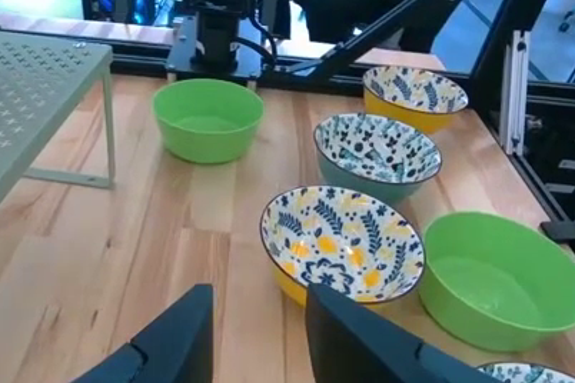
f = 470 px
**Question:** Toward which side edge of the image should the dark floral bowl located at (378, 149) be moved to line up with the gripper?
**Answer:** left

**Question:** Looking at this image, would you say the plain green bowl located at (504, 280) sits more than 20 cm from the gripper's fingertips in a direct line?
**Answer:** yes

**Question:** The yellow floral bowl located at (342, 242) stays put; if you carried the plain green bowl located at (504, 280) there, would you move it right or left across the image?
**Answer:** left

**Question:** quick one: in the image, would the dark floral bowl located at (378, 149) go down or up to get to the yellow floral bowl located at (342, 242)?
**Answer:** down

